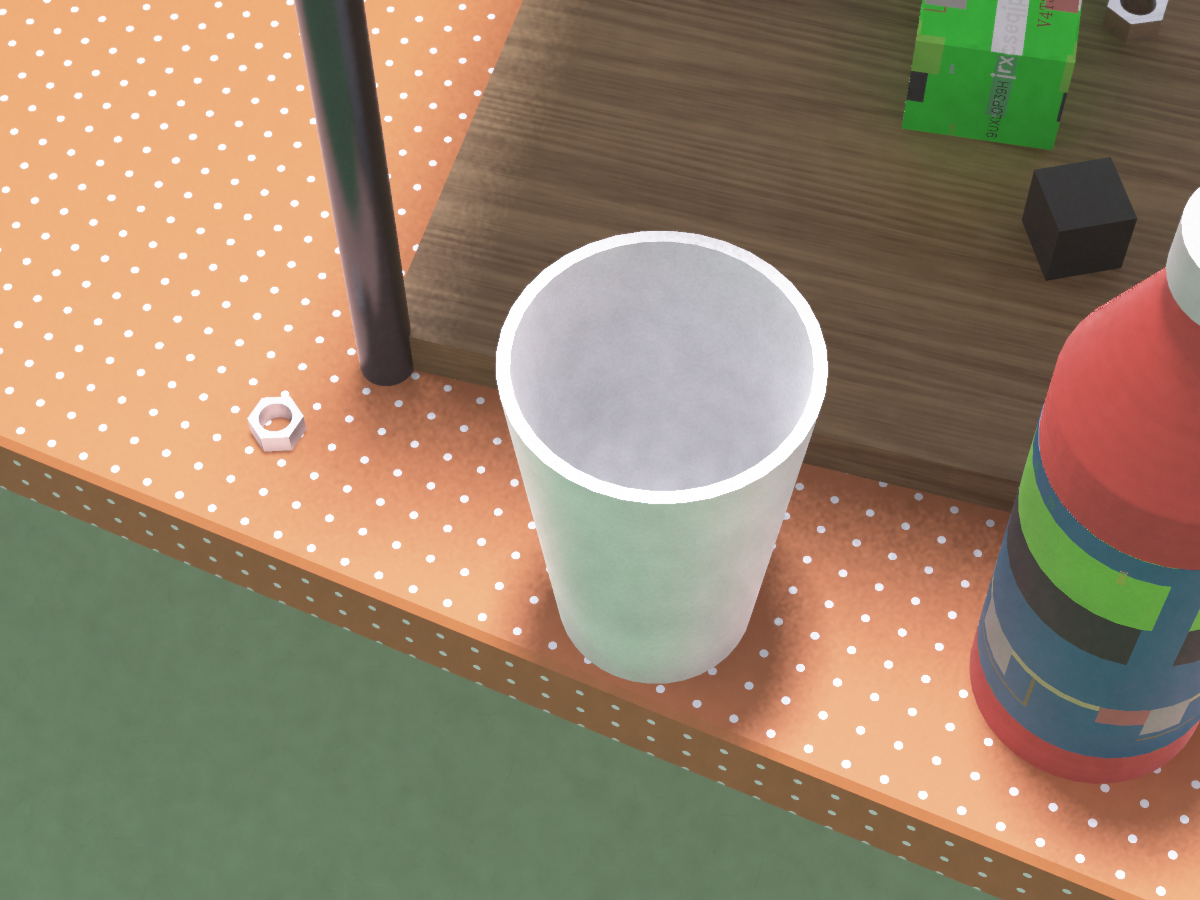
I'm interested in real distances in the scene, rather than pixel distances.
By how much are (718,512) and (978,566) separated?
12.6cm

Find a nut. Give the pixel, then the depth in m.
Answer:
(275, 411), 0.572 m

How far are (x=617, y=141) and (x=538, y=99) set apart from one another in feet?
0.091

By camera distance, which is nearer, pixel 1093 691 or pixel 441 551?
pixel 1093 691

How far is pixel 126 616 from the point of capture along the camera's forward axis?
61.23 inches

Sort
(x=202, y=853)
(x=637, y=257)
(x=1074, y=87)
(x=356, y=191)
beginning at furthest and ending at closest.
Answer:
(x=202, y=853), (x=1074, y=87), (x=356, y=191), (x=637, y=257)

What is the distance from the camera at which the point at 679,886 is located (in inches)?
56.75

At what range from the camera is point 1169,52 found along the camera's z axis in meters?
0.622

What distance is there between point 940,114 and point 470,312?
144 mm

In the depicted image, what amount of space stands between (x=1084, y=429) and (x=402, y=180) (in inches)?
10.29

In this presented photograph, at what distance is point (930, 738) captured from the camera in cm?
52.3

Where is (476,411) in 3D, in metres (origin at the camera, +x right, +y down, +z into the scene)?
(-0.033, -0.010, 0.575)

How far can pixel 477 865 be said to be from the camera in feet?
4.759

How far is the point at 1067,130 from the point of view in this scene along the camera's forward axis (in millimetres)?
607

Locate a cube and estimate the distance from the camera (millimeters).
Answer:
[1078,218], 562 millimeters

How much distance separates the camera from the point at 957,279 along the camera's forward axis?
0.579 meters

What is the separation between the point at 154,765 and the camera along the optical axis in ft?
4.895

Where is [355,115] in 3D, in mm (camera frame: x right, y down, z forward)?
(-56, -76, 489)

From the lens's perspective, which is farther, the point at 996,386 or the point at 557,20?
the point at 557,20
